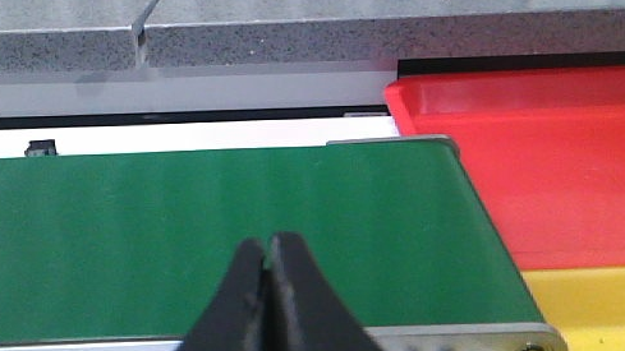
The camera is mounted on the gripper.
How far is the yellow tray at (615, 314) displaced vertically from the end effector's aim, in the end effector frame?
Down by 14.5 centimetres

If we only count the gripper's forward direction, how far is the yellow tray from the fingertips?
Around 17.9 centimetres

distance left right from fingers to the yellow tray?
Right by 18.0 centimetres

